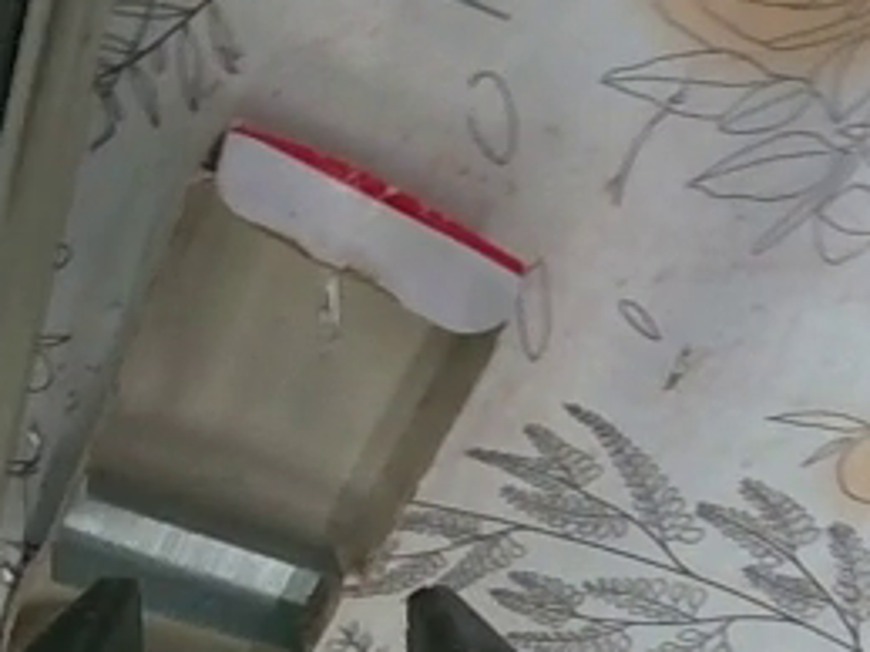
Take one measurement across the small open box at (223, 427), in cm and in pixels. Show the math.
Actual size ≈ 3.9 cm
Edge pixels: (119, 375), (395, 513)
Size in the image = √((395 − 119)² + (513 − 375)²) = 309 px
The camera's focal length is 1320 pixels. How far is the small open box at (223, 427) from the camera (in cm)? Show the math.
Distance from the camera = focal length × actual size ÷ size in the image = 1320 × 3.9 ÷ 309 = 16.7 cm
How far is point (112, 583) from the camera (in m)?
0.139
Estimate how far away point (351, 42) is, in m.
0.145
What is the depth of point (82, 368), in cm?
15.9
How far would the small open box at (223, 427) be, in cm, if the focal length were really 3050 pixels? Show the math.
Distance from the camera = focal length × actual size ÷ size in the image = 3050 × 3.9 ÷ 309 = 38.5 cm
